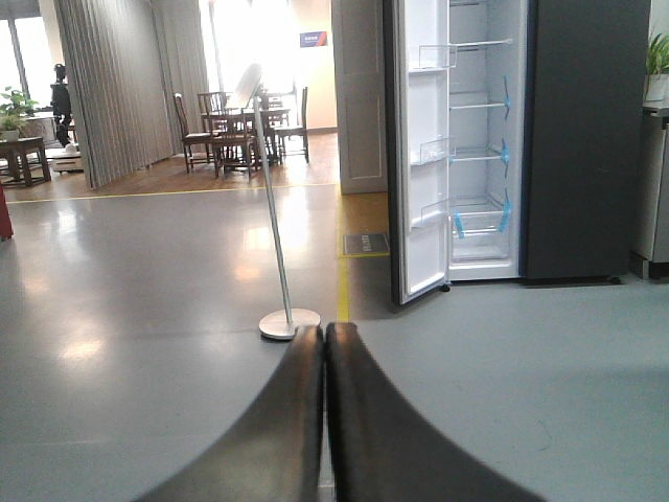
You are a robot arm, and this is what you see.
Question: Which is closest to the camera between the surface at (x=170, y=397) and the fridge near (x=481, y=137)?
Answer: The surface at (x=170, y=397) is nearer the lens.

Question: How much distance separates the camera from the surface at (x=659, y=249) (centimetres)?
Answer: It's about 248.4 cm away.

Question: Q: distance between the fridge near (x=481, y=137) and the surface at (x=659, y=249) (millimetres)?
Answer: Roughly 1020 mm.

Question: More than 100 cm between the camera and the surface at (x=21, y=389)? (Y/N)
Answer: Y

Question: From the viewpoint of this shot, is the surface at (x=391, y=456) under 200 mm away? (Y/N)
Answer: Y

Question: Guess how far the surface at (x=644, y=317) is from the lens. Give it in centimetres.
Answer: Its depth is about 211.5 cm.

